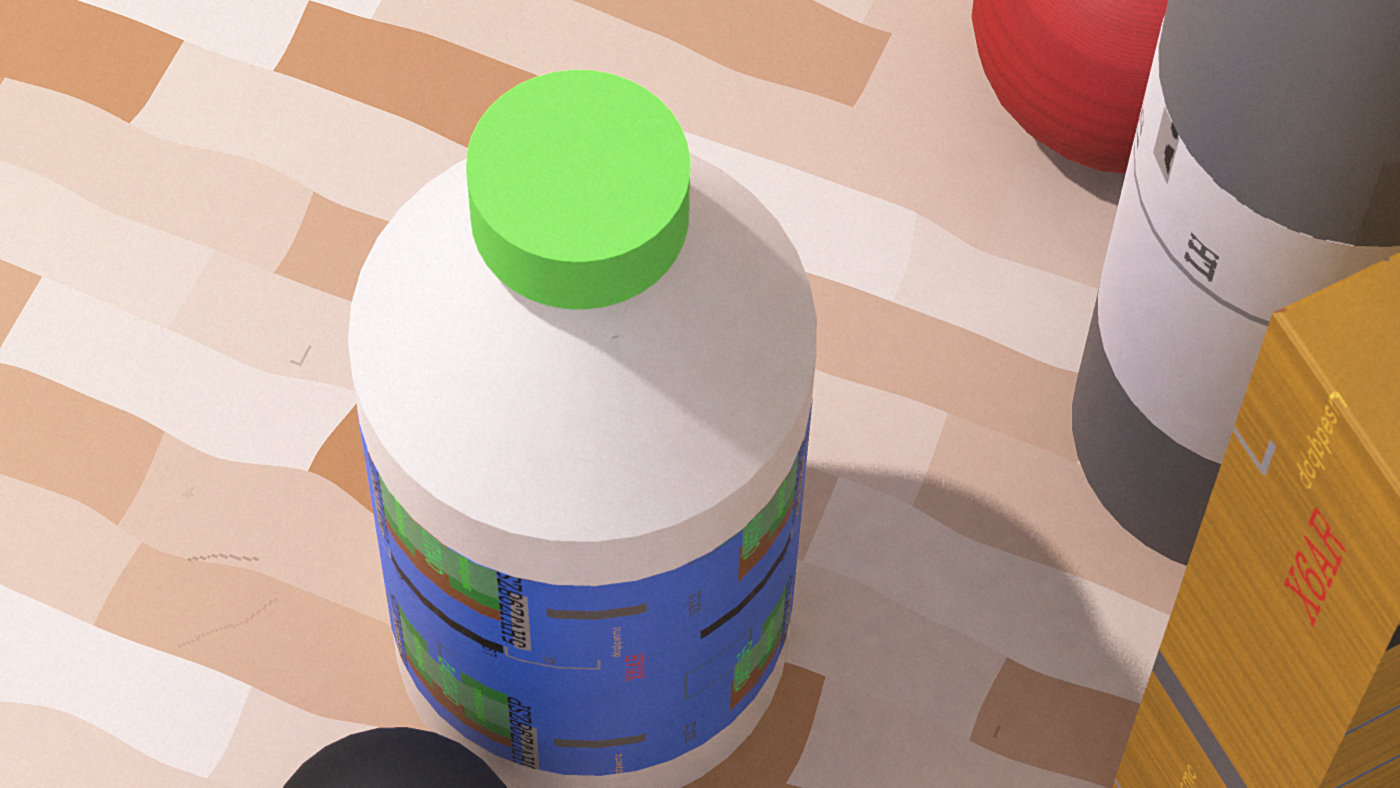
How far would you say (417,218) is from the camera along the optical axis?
495mm

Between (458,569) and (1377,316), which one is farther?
(458,569)

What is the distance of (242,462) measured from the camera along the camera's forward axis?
1.983 feet

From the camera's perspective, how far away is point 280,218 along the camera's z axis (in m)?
0.628

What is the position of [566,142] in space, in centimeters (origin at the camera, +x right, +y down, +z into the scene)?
(-1.8, -3.4, 45.9)

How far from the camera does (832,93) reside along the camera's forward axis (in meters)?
0.642

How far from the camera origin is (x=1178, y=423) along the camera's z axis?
559mm

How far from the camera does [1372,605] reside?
0.431 meters

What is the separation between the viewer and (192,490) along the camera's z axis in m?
0.602

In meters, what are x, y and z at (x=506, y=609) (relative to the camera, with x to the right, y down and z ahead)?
(-0.029, 0.032, 0.508)

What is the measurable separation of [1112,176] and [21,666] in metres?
0.216

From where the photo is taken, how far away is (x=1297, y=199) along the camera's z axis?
0.489m

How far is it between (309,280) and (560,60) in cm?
6.5

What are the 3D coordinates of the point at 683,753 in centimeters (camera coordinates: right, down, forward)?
(-0.3, 5.9, 56.4)

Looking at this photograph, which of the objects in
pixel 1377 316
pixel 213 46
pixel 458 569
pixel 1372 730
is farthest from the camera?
pixel 213 46

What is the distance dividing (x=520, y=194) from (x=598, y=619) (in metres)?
0.079

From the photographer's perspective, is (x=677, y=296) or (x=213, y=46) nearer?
(x=677, y=296)

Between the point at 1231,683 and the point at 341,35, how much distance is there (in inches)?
9.39

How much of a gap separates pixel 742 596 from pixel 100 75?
7.49 inches

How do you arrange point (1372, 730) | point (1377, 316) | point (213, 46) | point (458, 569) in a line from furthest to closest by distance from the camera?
point (213, 46) → point (458, 569) → point (1372, 730) → point (1377, 316)

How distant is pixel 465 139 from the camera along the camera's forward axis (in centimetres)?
63.6

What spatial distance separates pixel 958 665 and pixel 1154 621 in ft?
0.116

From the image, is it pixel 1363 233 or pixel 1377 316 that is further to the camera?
pixel 1363 233
